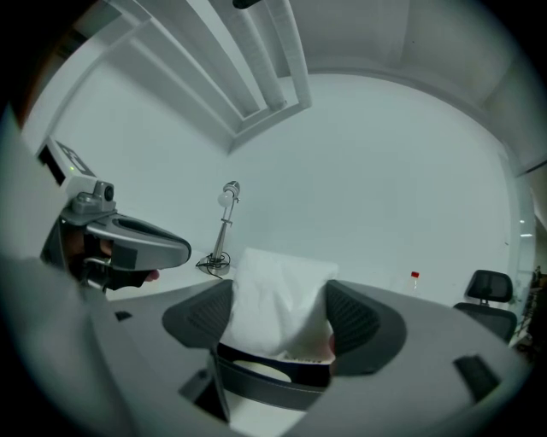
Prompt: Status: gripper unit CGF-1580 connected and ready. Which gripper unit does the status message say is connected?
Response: CGF-1580

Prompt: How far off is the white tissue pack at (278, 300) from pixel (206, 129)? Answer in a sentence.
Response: distance from pixel (206, 129) to the white tissue pack at (278, 300) is roughly 95.1cm

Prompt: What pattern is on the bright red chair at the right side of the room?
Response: The chair is black, not red.

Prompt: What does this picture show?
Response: A fisheye view from a gripper shows its dark jaws around a soft white item in a pale-walled room, with another gripper device at the left and a black chair at the right.

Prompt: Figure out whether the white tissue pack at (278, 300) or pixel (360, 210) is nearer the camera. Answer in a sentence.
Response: Comparing pixel (360, 210) with the white tissue pack at (278, 300), the nearer to the camera is the white tissue pack at (278, 300).

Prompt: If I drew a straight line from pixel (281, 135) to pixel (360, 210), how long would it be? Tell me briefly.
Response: The straight-line distance between pixel (281, 135) and pixel (360, 210) is 63.9cm.

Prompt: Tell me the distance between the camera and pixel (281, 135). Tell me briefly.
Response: Pixel (281, 135) lies at roughly 74.1cm from the camera.

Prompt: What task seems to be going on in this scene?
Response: A gripper seems to be grasping a soft white item.

